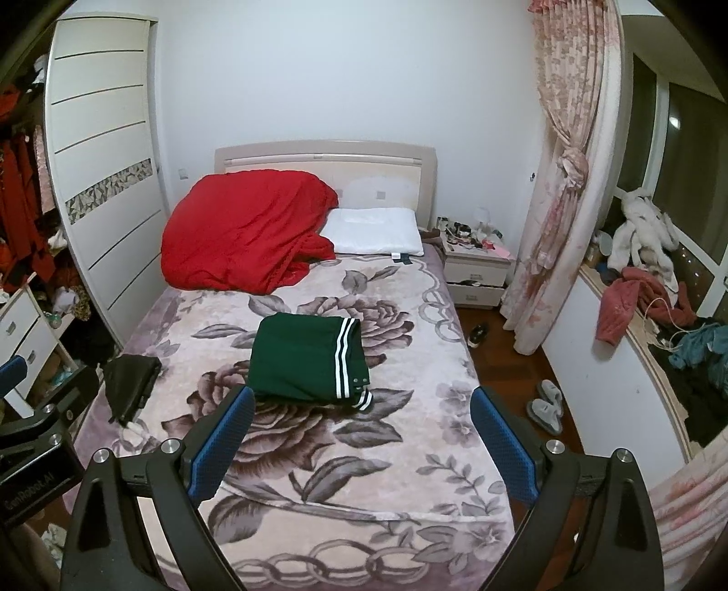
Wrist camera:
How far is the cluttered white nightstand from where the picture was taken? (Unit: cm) roughly 154 cm
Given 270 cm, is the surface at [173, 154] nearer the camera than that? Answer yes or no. yes
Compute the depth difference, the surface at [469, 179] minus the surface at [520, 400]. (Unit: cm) roughly 28 cm
